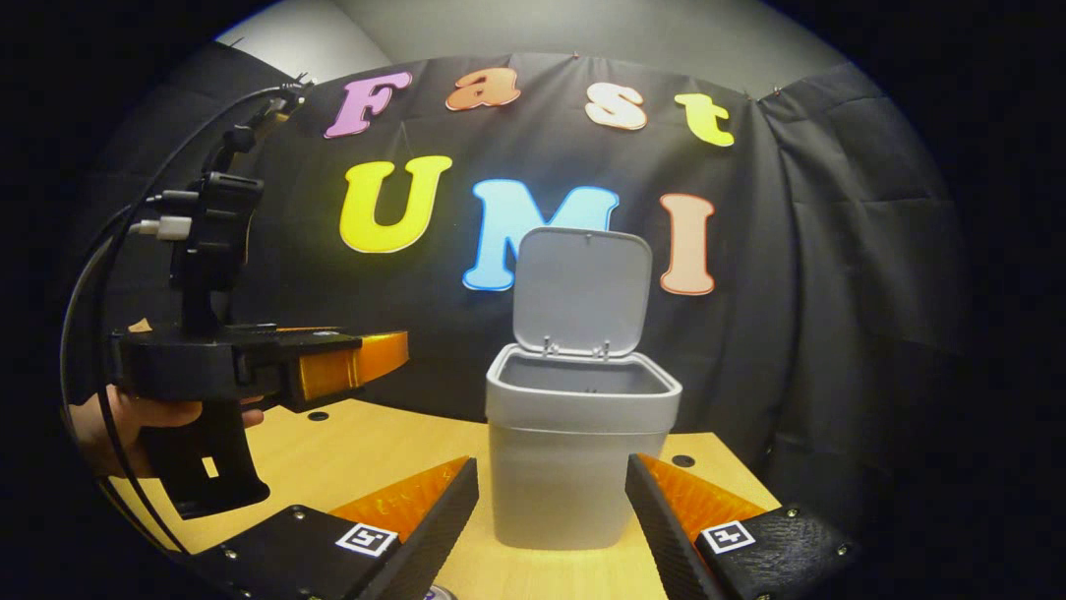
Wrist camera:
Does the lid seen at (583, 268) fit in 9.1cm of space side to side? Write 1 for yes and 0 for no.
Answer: 0
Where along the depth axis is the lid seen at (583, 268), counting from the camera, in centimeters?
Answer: 42.7
